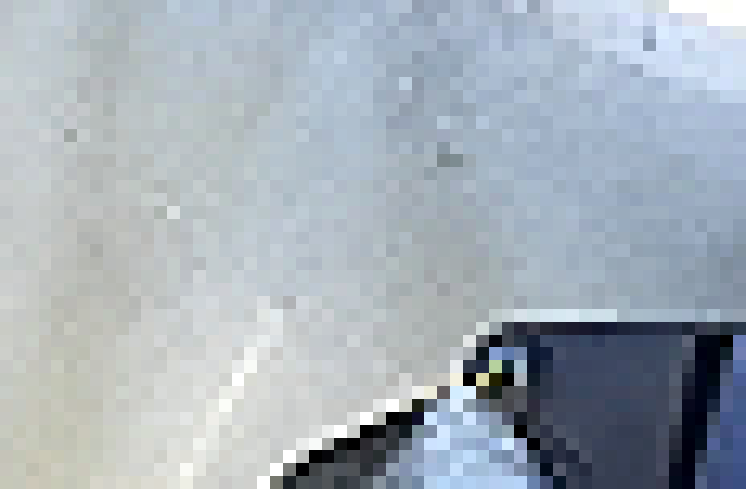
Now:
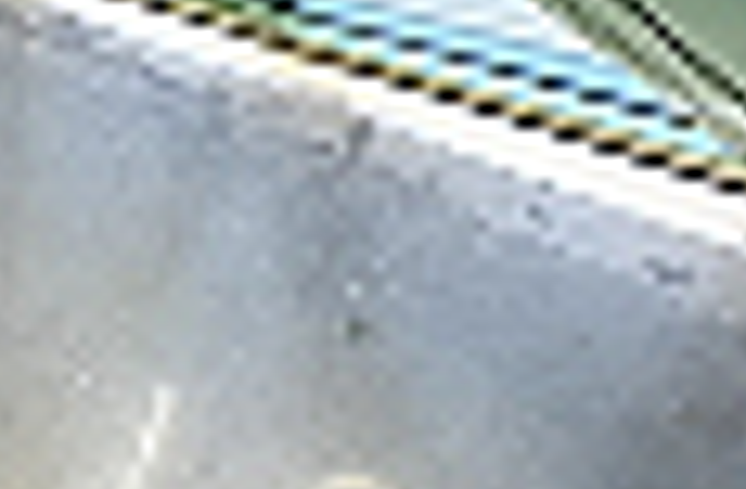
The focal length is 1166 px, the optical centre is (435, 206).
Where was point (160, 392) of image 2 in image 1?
[245, 225]
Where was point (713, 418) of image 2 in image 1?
out of view
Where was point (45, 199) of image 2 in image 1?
[150, 41]
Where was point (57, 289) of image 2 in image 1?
[154, 127]
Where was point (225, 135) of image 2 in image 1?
out of view
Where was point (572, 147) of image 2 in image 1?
out of view
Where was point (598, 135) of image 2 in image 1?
out of view
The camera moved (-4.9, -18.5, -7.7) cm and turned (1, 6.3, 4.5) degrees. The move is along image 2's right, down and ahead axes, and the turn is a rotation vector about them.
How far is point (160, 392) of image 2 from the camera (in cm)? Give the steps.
Same point in image 1: (245, 225)
Lens distortion: small
Corrected for the turn = (245, 225) rotated by (-1, -6.3, -4.5) degrees = (113, 266)
Parallax in y = 266 - 392 = -126 px
Pixels from centre = 266 - 206 = 60 px
Depth = (focal length × move down - pixels from centre × move ahead) / parallax = (1166 × (-18.5) - 60 × (-7.7)) / (-126) = (-21571 - (-462)) / (-126) = -21109 / (-126) = 167.5 cm
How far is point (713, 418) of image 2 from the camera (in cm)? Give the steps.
Same point in image 1: out of view, so can't triangulate
Depth ≈ 120.9 cm
